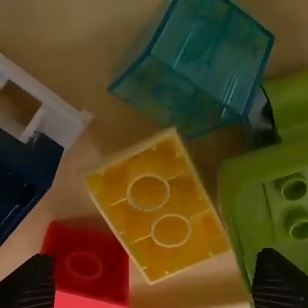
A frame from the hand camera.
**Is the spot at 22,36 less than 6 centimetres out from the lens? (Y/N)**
N

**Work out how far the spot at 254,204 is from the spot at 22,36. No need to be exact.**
The direct distance between the spot at 254,204 and the spot at 22,36 works out to 9 centimetres.

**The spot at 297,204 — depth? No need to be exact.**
Seen from the camera, the spot at 297,204 lies at a depth of 11 centimetres.

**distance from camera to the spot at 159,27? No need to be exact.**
Relative to the camera, the spot at 159,27 sits at a depth of 9 centimetres.

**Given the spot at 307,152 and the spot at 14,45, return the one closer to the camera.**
Checking the spot at 307,152 against the spot at 14,45, the one with less depth is the spot at 307,152.

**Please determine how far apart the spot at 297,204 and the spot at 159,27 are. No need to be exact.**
The spot at 297,204 and the spot at 159,27 are 6 centimetres apart.

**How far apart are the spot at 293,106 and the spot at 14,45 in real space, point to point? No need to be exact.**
In the real scene, the spot at 293,106 and the spot at 14,45 are separated by 9 centimetres, point to point.

